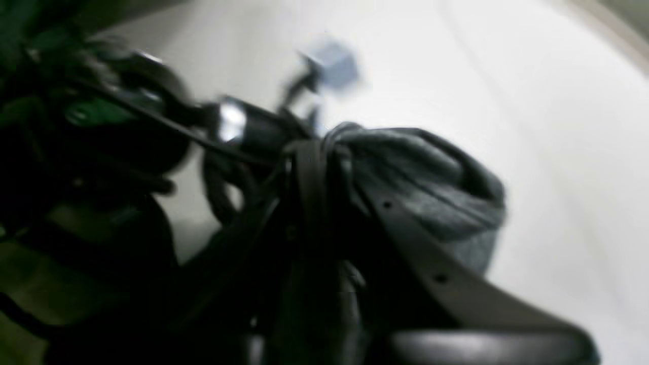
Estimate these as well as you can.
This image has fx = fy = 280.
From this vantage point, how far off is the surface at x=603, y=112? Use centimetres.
I'd say 32.0 cm.
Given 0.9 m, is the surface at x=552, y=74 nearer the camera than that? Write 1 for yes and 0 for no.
1
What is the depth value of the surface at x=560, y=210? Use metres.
It's 0.262 m away.
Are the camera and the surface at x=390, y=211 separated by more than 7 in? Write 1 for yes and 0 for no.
0
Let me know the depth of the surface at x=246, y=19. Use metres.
It's roughly 0.403 m from the lens.
